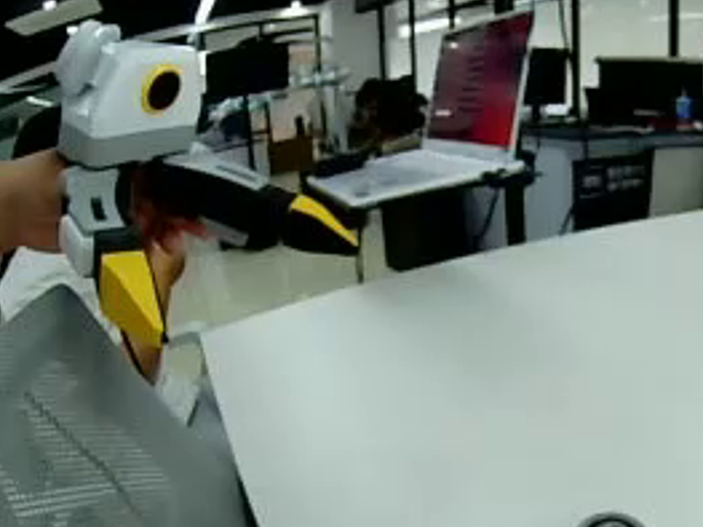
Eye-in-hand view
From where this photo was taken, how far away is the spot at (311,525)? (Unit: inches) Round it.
Roughly 13in.
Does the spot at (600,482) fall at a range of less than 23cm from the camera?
Nope.
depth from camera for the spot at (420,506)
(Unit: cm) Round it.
That's 31cm.
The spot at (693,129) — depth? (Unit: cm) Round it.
The depth is 216cm.
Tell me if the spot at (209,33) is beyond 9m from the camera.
Nope.
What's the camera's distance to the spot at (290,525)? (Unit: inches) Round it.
Its depth is about 13in.
